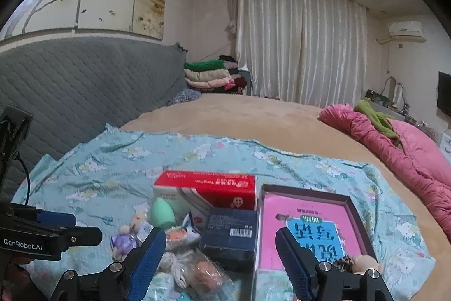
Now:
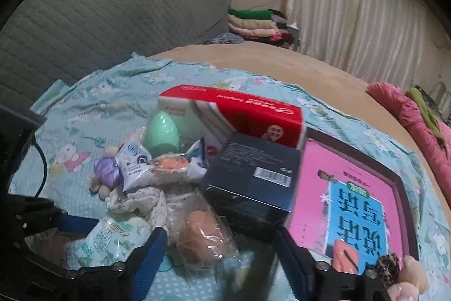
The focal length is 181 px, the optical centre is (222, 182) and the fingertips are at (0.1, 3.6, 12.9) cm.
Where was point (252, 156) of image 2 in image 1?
[226, 222]
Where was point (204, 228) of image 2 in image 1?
[208, 270]
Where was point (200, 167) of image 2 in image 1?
[194, 233]
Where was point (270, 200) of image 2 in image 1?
[242, 247]
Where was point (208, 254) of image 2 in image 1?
[214, 284]
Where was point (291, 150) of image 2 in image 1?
[250, 212]
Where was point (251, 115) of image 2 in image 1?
[220, 193]
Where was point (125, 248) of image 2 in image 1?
[160, 293]
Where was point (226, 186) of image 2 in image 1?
[214, 244]
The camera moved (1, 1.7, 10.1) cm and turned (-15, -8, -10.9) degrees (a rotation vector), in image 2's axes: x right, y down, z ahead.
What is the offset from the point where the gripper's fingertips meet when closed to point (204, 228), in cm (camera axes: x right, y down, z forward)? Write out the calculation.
Same point in image 1: (208, 270)
Lens distortion: too large to triangulate
Depth ≈ 12.9 cm
Right of the camera = (x - centre x) · depth / focal length = (204 - 222) · 12.9 / 181 = -1.3 cm
Down from the camera = (y - centre y) · depth / focal length = (228 - 182) · 12.9 / 181 = 3.3 cm
From the fingertips = (right, down, depth) - fingertips = (-1.3, 3.3, 12.9) - (0.1, 3.6, 12.9) = (-1.4, -0.3, 0.0) cm
Would the fingertips close on that exact spot? yes
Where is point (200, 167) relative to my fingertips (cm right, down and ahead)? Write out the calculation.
Same point in image 1: (194, 233)
Lens distortion: too large to triangulate
Depth ≈ 18.4 cm
Right of the camera = (x - centre x) · depth / focal length = (200 - 222) · 18.4 / 181 = -2.2 cm
Down from the camera = (y - centre y) · depth / focal length = (167 - 182) · 18.4 / 181 = -1.5 cm
From the fingertips = (right, down, depth) - fingertips = (-2.2, -1.5, 18.4) - (0.1, 3.6, 12.9) = (-2.3, -5.1, 5.5) cm
Would the fingertips close on that exact spot? no
